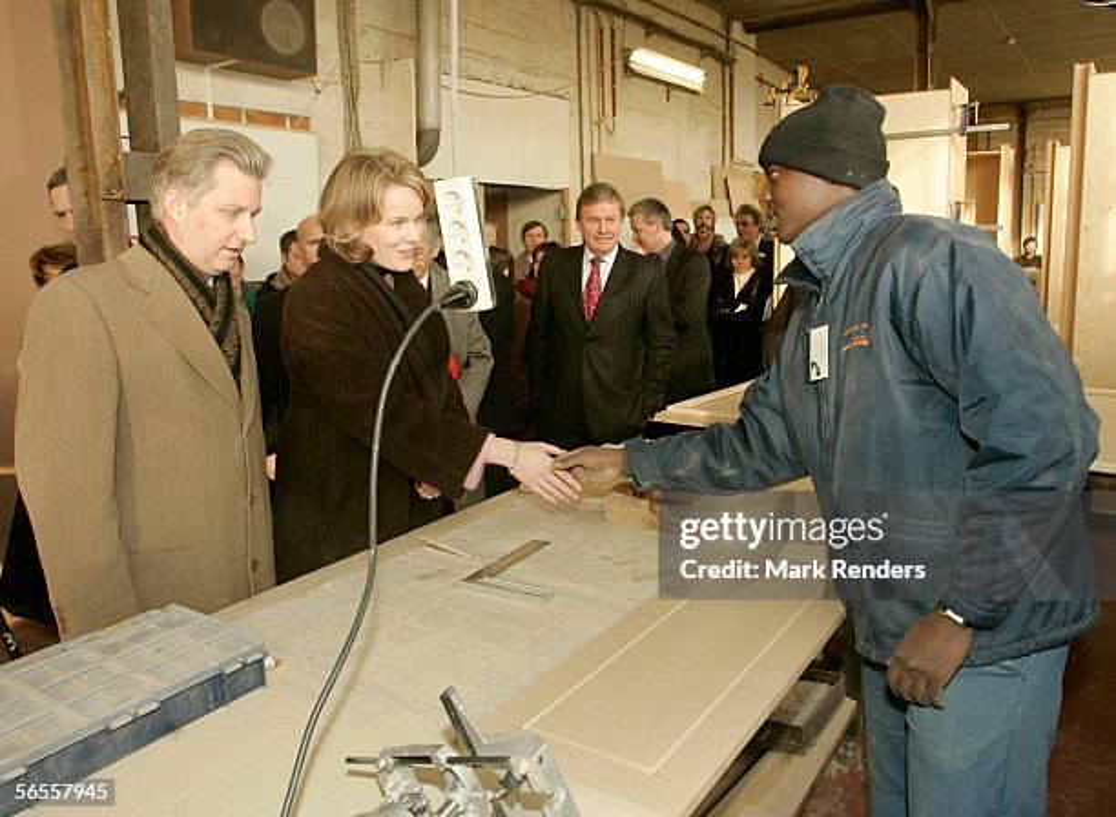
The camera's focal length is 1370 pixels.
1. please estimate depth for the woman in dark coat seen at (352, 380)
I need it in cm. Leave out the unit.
282
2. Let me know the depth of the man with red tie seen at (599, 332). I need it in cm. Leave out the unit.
462
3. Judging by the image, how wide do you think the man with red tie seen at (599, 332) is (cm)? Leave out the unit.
49
